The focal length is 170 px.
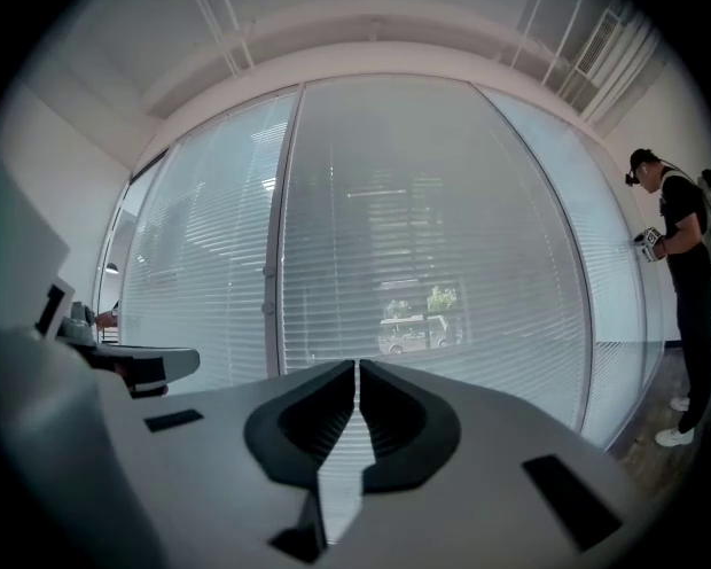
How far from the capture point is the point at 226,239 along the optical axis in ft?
0.82

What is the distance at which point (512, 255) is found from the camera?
213 mm

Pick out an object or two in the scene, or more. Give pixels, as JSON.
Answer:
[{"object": "blinds", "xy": [432, 240]}]

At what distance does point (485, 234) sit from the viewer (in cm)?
22.2

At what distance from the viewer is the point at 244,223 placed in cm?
25.3

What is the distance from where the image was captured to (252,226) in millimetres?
251

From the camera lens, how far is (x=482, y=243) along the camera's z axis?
220mm

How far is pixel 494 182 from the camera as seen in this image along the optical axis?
24.0 cm
